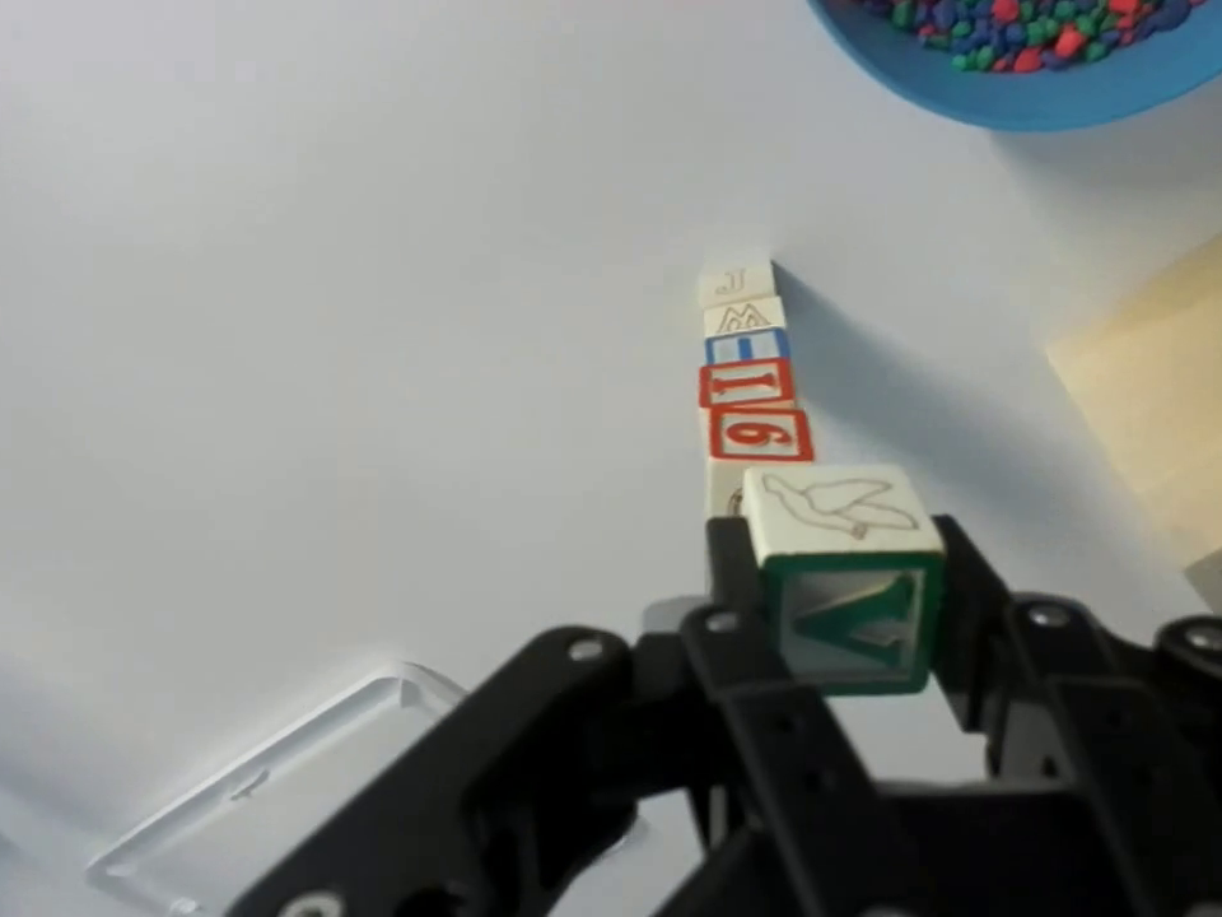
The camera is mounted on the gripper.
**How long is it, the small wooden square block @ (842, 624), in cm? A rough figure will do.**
4cm

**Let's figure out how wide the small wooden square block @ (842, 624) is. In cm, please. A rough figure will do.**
3cm

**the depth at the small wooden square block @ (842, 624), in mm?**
150mm

